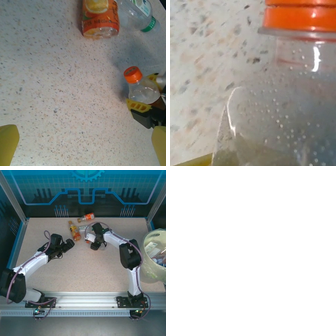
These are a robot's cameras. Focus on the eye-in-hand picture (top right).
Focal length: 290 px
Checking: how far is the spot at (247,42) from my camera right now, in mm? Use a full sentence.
The distance between the lens and the spot at (247,42) is 114 mm.
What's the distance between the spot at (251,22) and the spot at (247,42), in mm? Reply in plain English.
Straight-line distance, the spot at (251,22) to the spot at (247,42): 8 mm.
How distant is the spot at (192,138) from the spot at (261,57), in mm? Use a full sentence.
Going straight from the spot at (261,57) to the spot at (192,138) covers 41 mm.
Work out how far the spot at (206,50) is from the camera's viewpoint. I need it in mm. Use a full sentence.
From the viewpoint of this photo, the spot at (206,50) is 115 mm away.
